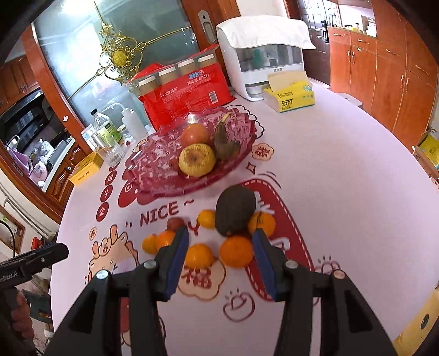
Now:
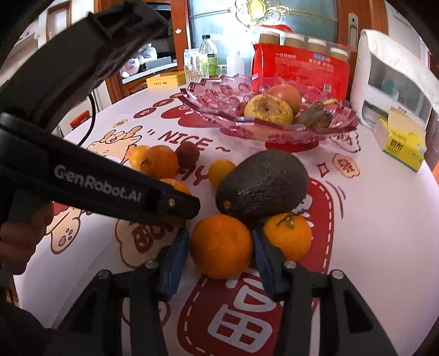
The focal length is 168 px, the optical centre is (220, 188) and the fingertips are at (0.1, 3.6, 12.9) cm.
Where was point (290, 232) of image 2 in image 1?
[262, 225]
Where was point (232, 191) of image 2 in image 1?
[227, 226]
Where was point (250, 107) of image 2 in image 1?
[184, 165]
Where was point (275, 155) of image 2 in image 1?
[229, 193]
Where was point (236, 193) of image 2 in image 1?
[229, 225]
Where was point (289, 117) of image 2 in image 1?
[211, 154]
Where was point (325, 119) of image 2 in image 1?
[237, 147]
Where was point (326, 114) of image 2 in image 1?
[235, 143]
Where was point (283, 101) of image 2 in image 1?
[200, 144]
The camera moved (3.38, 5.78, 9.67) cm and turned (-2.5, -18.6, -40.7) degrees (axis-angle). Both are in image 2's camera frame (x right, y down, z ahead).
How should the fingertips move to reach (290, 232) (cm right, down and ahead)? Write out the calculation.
In image 1: (262, 225)
Lens distortion: too large to triangulate
Depth by eye ≈ 10.4 cm
Right of the camera ≈ 4.8 cm
Down from the camera ≈ 3.0 cm
From the fingertips = (right, down, depth) - fingertips = (4.8, 3.0, 10.4) - (0.1, 3.6, 12.9) = (4.7, -0.6, -2.5) cm
Is that point where the fingertips would close? maybe
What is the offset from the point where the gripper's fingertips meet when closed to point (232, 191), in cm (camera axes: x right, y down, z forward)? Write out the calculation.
In image 1: (227, 226)
Lens distortion: small
With the camera's turn undone = (227, 226) rotated by (2.5, 18.6, 40.7) degrees = (253, 235)
Parallax in y = 235 - 191 = 44 px
Pixels from centre = 235 - 188 = 47 px
Depth = (focal length · move down - pixels from centre · move ahead) / parallax = (168 · 5.78 - 47 · 9.67) / 44 = (971.04 - 454.49) / 44 = 516.55 / 44 = 11.7 cm
Right of the camera = (x - centre x) · depth / focal length = (232 - 220) · 11.7 / 168 = 0.8 cm
Down from the camera = (y - centre y) · depth / focal length = (191 - 188) · 11.7 / 168 = 0.2 cm
From the fingertips = (right, down, depth) - fingertips = (0.8, 0.2, 11.7) - (0.1, 3.6, 12.9) = (0.7, -3.4, -1.2) cm
Is that point where the fingertips would close? no
